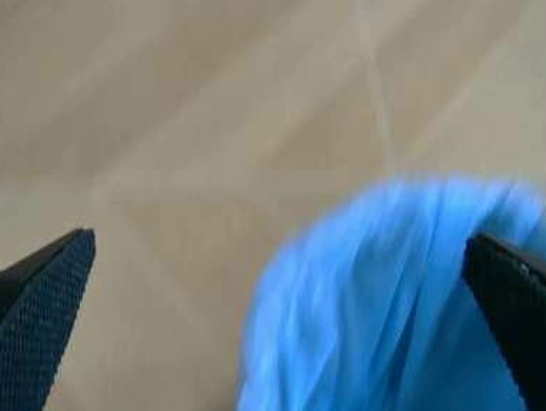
**What is the distance between the camera and the spot at (186,341)?
a. 495 mm
b. 1516 mm
c. 866 mm**
a.

**i need the depth for the spot at (23,139)
a. 640 mm
b. 147 mm
c. 307 mm**
a.

**Estimate the camera's range to the spot at (458,57).
a. 1168 mm
b. 745 mm
c. 1831 mm
d. 475 mm**
b.

**Roughly how much farther back than the spot at (91,364) is the spot at (385,16)?
a. 913 mm
b. 321 mm
c. 455 mm
d. 644 mm**
b.

**Is the spot at (297,180) nearer the camera than the spot at (446,366), or is it the reverse?
a. the spot at (446,366)
b. the spot at (297,180)**
a.

